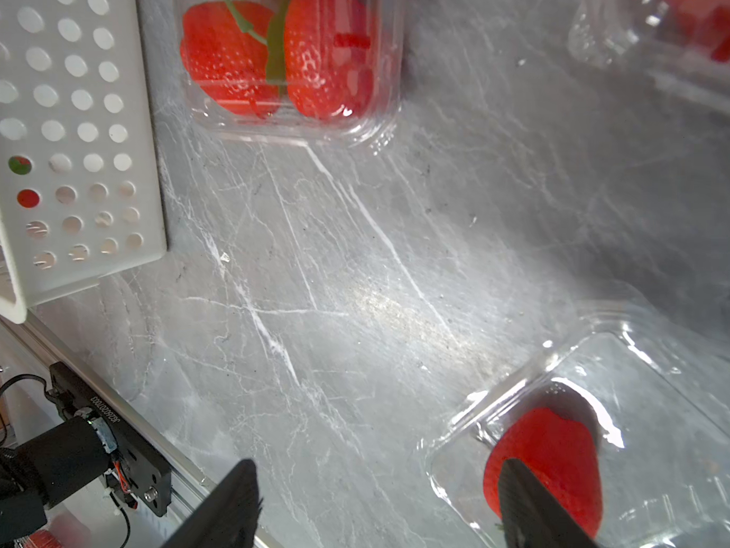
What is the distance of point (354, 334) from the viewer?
18.5 centimetres

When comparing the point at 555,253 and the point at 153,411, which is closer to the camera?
the point at 555,253

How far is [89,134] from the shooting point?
0.195m

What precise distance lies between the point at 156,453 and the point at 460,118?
1.259ft

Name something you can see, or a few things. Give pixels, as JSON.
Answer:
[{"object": "open clear box", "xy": [694, 462]}]

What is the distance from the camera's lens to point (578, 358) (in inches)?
5.18

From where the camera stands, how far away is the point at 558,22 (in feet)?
0.362

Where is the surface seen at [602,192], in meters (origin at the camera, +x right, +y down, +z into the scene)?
(0.079, -0.025, 0.115)

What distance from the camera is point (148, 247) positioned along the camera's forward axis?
0.234 meters

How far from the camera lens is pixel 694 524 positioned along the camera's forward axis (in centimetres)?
12.5

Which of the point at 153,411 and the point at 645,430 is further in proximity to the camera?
the point at 153,411

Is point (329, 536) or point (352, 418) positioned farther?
point (329, 536)

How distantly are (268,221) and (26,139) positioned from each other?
0.371 ft

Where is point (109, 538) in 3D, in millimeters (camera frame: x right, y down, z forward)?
(-344, 333, 493)

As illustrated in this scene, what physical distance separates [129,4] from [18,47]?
0.199 feet

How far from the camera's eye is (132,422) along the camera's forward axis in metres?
0.357

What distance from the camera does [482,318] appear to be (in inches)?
5.80
